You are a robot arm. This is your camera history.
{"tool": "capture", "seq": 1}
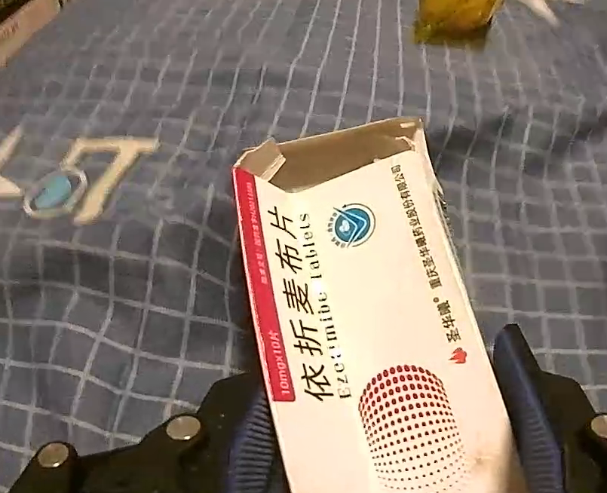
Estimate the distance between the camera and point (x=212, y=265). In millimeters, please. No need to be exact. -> 137 millimetres
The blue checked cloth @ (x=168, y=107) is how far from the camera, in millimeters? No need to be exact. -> 195 millimetres
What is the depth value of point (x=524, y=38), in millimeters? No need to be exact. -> 244 millimetres
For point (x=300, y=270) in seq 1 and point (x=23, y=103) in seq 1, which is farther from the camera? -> point (x=23, y=103) in seq 1
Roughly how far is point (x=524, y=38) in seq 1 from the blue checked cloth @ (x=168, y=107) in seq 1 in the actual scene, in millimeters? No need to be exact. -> 212 millimetres
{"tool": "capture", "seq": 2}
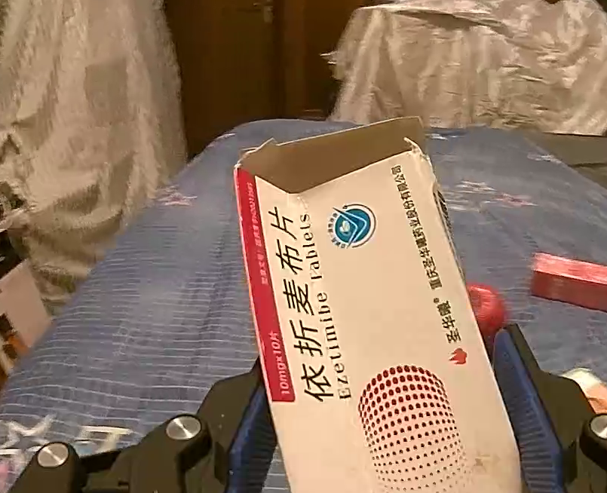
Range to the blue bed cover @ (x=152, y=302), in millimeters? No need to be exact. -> 502 millimetres
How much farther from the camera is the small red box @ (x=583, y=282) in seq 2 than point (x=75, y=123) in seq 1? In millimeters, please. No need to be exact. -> 275 millimetres
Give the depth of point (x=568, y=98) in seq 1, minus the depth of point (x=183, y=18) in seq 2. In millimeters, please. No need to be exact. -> -2213 millimetres
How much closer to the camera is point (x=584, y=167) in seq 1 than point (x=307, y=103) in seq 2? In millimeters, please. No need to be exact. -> 1948 millimetres
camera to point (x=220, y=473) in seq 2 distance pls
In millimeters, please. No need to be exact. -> 75 millimetres
